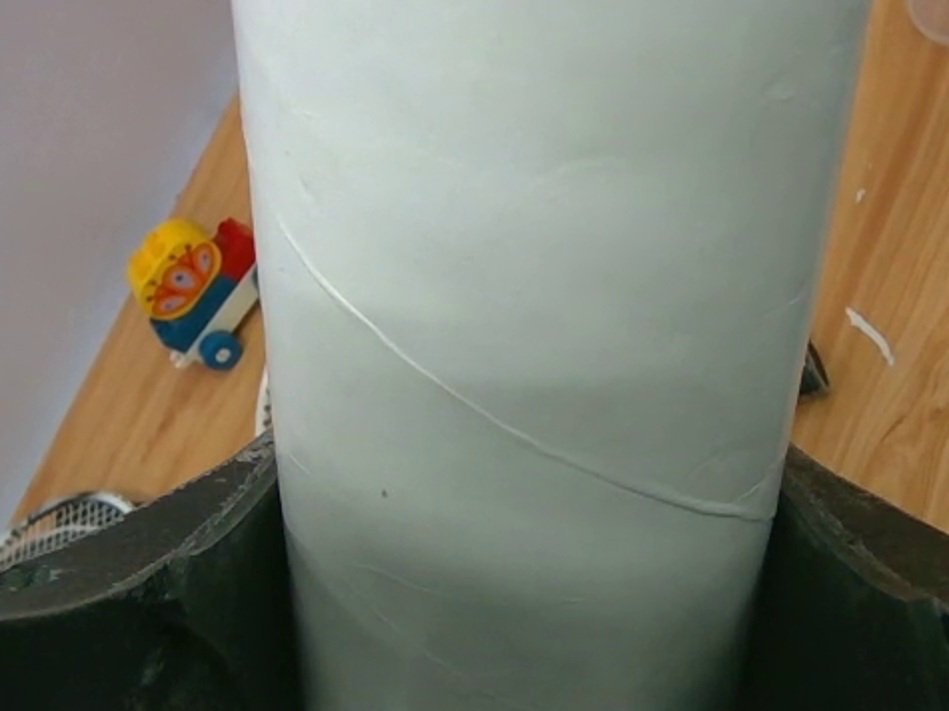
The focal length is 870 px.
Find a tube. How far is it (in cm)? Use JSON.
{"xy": [552, 2], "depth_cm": 6.2}
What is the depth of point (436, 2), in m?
0.063
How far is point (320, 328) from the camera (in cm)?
7.9
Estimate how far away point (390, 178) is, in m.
0.070
